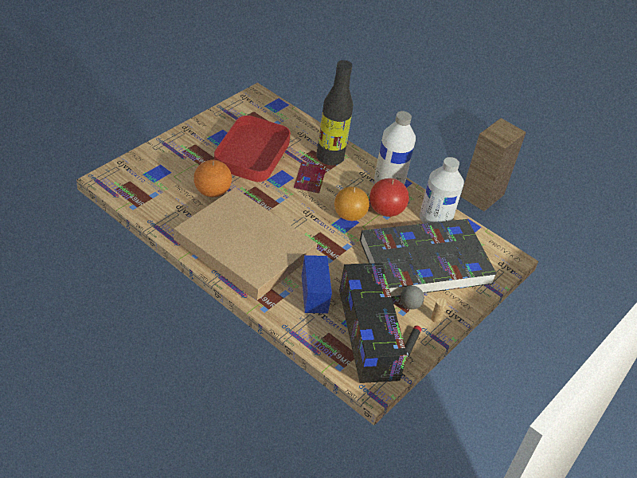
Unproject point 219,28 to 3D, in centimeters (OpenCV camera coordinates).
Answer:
(-43.5, -92.4, 389.0)

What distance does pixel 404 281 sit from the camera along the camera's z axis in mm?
1611

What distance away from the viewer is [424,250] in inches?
65.87

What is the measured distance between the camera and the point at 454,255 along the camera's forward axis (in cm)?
167.3

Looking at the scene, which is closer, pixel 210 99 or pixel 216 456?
pixel 216 456

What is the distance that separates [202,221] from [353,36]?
249.5cm

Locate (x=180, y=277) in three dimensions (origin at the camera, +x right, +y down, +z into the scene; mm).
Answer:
(-442, 124, 2839)

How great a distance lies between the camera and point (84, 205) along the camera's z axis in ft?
9.916

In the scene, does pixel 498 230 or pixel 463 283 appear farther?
pixel 498 230

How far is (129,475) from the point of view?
7.652 ft

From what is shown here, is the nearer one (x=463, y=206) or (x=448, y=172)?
(x=448, y=172)

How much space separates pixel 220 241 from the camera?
5.334 ft

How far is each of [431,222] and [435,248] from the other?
0.089 m

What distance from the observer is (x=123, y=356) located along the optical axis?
8.523 ft

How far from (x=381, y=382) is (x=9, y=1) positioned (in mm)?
3052

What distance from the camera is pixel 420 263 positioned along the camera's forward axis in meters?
1.648

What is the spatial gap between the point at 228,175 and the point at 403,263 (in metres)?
0.380
